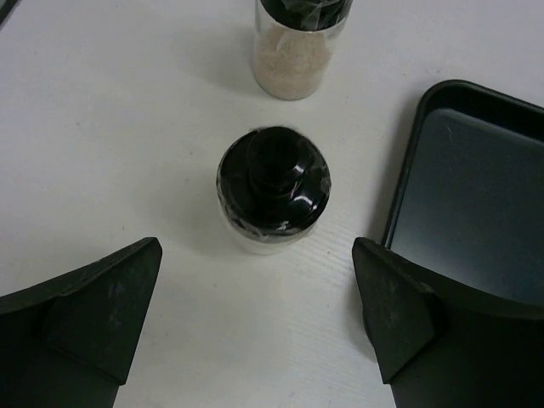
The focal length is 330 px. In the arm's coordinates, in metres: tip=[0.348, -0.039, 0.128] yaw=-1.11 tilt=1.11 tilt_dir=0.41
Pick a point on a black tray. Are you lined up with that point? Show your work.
Black tray: at (467, 214)
Where the gripper would land if lowered vertically: (246, 263)
Error right in the image ~ 0.189 m
Error up in the image ~ 0.041 m
Image right, in the arm's axes = (cos(yaw), sin(yaw)) = (cos(-1.11), sin(-1.11)) = (0.445, -0.896)
Image up, in the arm's axes = (-sin(yaw), cos(yaw)) = (0.896, 0.445)
Move = error right * image right + error up * image up = 0.189 * (0.445, -0.896) + 0.041 * (0.896, 0.445) = (0.121, -0.151) m
Target = tip + move = (0.348, -0.039) + (0.121, -0.151) = (0.469, -0.190) m
Distance to move = sqrt(0.121**2 + (-0.151)**2) = 0.193 m
Lined up (within 0.02 m)? 0.193 >= 0.02, so no
